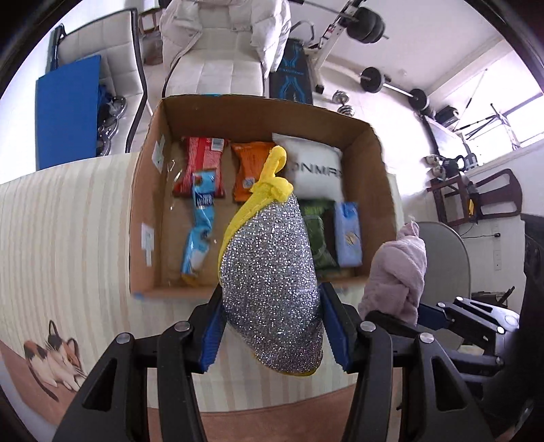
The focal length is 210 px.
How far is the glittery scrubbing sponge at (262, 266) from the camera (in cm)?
10.5
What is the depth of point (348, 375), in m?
0.33
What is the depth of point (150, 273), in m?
0.23
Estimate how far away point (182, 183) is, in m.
0.28
